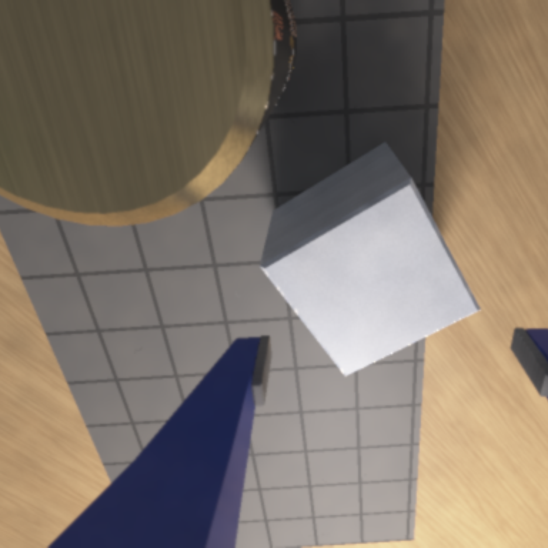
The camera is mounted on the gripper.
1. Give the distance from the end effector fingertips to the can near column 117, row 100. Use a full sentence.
The separation between the fingertips and the can near column 117, row 100 measures 3.2 inches.
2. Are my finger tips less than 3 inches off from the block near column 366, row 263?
yes
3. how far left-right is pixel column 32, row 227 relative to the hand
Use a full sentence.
The left/right gap between the gripper fingers and pixel column 32, row 227 measures 6.1 inches to the left.
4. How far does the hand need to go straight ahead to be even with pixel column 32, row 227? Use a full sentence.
Pixel column 32, row 227 lies ahead of the gripper tips, along the gripper axis, by 4.2 inches.
